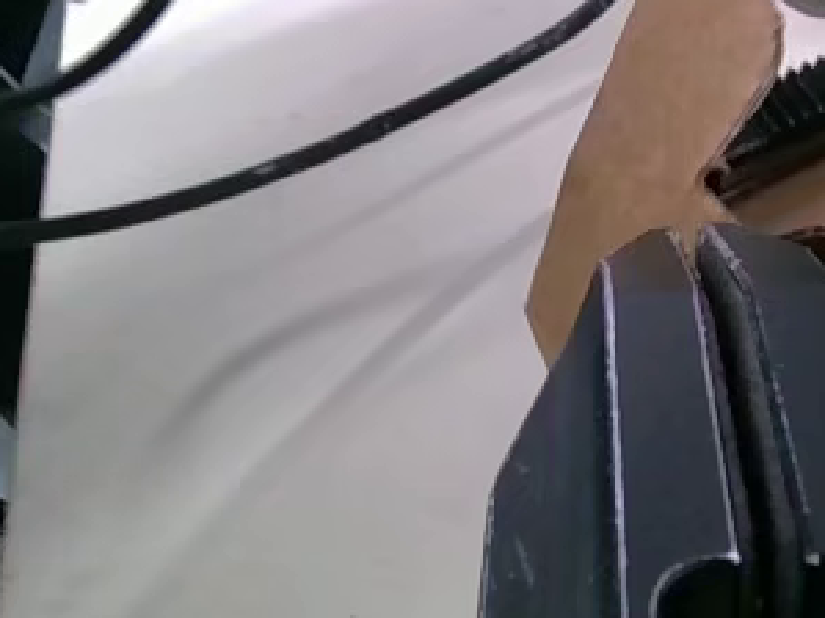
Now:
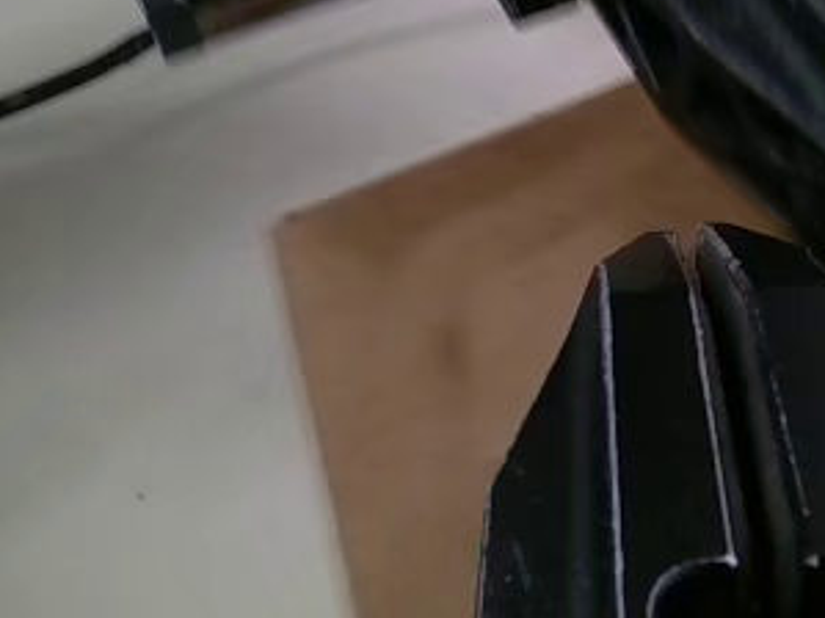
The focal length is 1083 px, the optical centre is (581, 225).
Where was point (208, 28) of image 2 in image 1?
moved
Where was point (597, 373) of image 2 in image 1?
on the gripper
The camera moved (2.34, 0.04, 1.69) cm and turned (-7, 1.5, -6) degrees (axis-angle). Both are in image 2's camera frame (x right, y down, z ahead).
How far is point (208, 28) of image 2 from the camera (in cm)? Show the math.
In image 1: it moved, so can't triangulate
Depth ≈ 12.0 cm
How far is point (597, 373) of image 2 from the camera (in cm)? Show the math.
In image 1: it moves with the camera, so can't triangulate
Depth ≈ 7.5 cm
